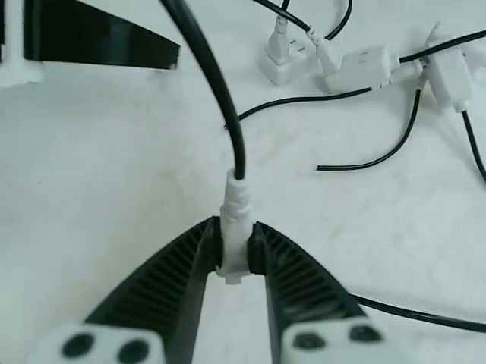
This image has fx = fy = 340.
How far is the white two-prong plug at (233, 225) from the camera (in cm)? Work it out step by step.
Real size ~ 1.2 cm
Endpoints: (220, 225), (252, 227)
Size in pixels = sqrt((252 - 220)**2 + (227 - 225)**2) = 32 px
Distance = focal length * real size / size in pixels = 340 * 1.2 / 32 = 12.8 cm
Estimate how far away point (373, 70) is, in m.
0.268
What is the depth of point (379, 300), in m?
0.221
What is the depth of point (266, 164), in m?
0.268
